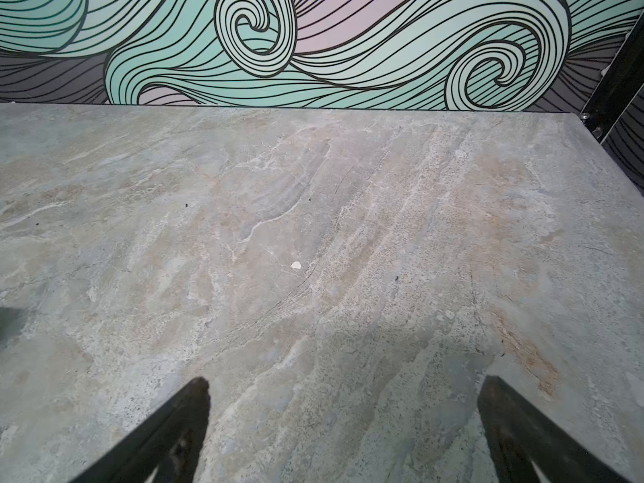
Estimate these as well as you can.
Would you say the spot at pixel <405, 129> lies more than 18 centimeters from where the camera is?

yes

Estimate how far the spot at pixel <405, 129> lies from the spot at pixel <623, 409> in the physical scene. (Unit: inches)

My estimate is 11.8 inches.

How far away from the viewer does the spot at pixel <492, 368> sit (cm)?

Maybe 16.3 centimeters.

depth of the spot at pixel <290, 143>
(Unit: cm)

Close to 33.3 centimeters.

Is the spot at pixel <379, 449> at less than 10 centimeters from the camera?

no

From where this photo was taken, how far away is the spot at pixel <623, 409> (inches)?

Somewhere near 5.6 inches.

